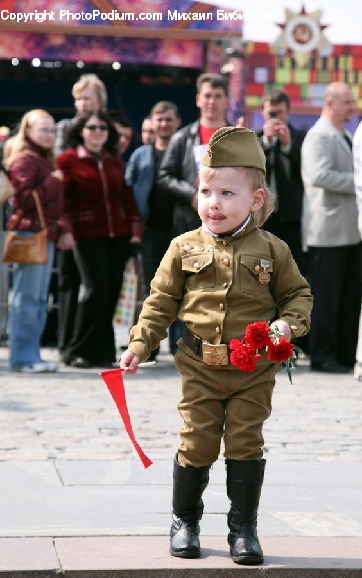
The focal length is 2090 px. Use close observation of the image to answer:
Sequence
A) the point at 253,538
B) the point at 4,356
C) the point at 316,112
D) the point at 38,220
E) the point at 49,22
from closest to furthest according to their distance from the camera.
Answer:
the point at 253,538, the point at 38,220, the point at 4,356, the point at 49,22, the point at 316,112

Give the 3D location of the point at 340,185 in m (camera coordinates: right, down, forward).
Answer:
(1.27, -0.83, 16.67)

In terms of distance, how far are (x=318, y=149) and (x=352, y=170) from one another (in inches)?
20.8

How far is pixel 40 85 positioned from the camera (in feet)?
122

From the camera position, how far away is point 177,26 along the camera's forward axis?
31.0 metres

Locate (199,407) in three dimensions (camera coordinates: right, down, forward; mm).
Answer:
(62, 404, 7117)

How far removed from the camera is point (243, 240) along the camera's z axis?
729cm

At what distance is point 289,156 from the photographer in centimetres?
1737

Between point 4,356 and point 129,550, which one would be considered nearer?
point 129,550

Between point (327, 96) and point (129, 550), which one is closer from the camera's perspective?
point (129, 550)

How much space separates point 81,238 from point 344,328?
253 cm

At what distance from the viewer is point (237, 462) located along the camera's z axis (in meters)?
7.10

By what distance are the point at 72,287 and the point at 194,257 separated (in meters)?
10.4

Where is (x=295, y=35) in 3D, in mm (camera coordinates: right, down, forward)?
(2125, -4696, 38687)

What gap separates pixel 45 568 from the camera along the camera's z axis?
6574mm

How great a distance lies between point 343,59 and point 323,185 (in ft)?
73.9

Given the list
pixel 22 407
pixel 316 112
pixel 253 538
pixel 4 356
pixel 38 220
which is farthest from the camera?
pixel 316 112

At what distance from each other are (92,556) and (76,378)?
9169 mm

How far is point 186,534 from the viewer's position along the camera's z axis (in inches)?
279

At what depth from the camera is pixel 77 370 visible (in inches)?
667

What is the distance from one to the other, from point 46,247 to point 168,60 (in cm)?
1579

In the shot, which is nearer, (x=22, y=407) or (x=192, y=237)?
(x=192, y=237)

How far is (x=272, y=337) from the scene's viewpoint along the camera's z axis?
677 cm
